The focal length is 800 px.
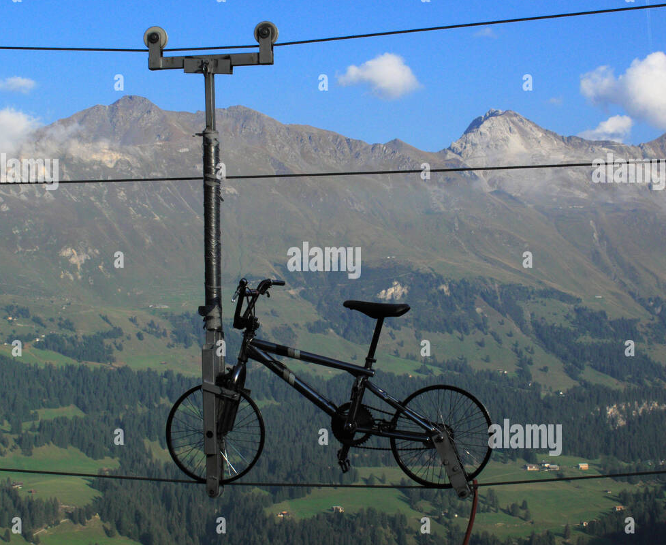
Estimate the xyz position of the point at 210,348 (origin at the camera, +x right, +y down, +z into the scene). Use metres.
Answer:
(-1.62, 1.01, 10.63)

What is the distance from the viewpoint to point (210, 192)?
421 inches

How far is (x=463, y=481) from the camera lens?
33.7 ft

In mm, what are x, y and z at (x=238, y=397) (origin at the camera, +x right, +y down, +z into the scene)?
(-1285, 1690, 10831)

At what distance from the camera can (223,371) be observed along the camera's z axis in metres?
10.9

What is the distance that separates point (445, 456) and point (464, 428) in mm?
558

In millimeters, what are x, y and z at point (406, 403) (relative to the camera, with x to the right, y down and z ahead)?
(951, 1703, 10426)

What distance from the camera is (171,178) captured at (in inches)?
505

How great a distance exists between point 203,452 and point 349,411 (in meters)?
2.19

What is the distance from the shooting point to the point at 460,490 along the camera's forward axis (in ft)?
33.7

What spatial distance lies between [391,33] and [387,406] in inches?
231

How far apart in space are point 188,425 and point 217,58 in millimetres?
5157

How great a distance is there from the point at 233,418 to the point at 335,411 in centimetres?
144

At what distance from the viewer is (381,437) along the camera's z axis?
10.5 m

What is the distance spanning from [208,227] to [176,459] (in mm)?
3185

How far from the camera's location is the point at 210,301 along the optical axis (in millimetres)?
10391

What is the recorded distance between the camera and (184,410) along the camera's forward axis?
446 inches

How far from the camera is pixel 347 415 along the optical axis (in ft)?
34.1
